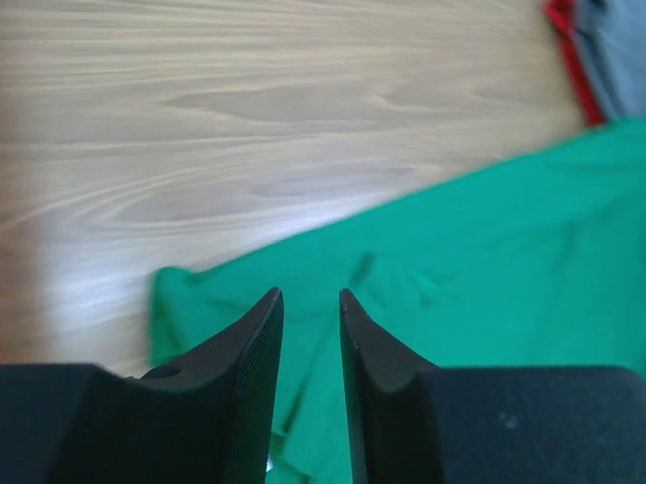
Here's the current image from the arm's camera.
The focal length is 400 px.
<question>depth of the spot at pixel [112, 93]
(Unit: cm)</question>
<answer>Depth: 26.6 centimetres.</answer>
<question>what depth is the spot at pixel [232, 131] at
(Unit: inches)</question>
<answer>Maybe 11.7 inches.</answer>
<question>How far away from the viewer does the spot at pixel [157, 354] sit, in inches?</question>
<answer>It's 10.0 inches away.</answer>
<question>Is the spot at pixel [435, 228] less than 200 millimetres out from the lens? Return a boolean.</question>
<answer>false</answer>
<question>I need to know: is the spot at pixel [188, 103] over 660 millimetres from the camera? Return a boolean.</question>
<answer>false</answer>
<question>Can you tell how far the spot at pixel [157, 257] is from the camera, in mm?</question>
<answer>Roughly 265 millimetres from the viewpoint.</answer>
